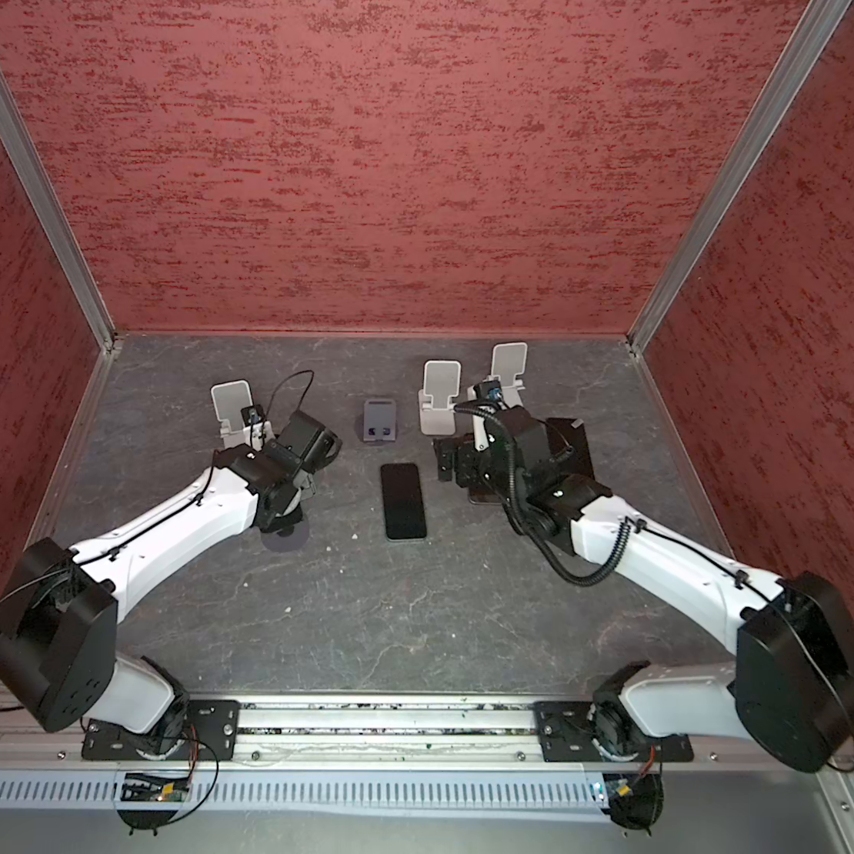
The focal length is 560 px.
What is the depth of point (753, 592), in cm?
45.9
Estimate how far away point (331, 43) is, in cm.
80.0
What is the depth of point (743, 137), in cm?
90.6
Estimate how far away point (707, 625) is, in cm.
48.6
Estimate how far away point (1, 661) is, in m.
0.447
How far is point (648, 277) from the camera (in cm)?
114.6
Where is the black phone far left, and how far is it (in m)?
(408, 520), 0.951 m
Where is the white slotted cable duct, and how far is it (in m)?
(340, 800), 0.716 m
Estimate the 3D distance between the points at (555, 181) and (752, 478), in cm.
59.9
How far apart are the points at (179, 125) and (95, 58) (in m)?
0.142
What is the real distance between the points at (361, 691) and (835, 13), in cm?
114.8
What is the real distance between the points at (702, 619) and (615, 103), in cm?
76.6
